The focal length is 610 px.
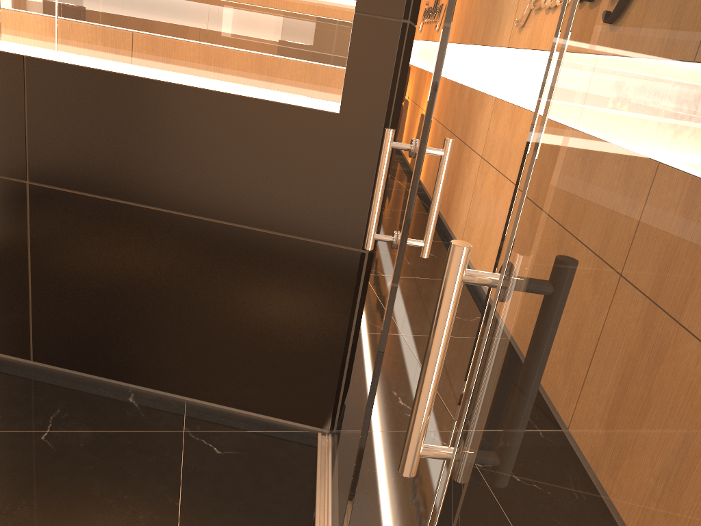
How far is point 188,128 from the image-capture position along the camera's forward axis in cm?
241

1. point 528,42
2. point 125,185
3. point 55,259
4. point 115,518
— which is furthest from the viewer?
point 528,42

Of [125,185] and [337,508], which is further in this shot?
[125,185]

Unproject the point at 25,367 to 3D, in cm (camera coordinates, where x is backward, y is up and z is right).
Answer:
(-293, -50, -157)

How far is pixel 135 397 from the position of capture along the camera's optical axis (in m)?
2.85

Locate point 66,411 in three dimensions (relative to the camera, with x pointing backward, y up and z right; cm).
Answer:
(-268, -65, -125)

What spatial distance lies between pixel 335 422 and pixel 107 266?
3.95 feet

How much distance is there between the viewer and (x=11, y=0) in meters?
2.36

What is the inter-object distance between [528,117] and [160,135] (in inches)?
110

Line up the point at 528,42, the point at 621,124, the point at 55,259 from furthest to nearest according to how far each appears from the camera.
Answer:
the point at 528,42 > the point at 55,259 > the point at 621,124

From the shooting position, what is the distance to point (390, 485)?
8.41ft

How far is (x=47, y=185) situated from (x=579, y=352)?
262 cm

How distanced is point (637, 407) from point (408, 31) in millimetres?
1775

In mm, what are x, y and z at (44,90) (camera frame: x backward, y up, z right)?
(-2447, 697, -1235)

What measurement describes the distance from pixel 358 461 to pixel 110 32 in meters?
1.84

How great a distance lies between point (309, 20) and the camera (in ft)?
7.26

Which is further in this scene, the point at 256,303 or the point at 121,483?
the point at 256,303

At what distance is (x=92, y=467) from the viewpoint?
2385mm

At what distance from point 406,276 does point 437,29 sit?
3596 millimetres

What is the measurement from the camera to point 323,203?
242 centimetres

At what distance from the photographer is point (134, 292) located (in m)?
2.69

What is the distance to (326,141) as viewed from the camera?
7.67ft
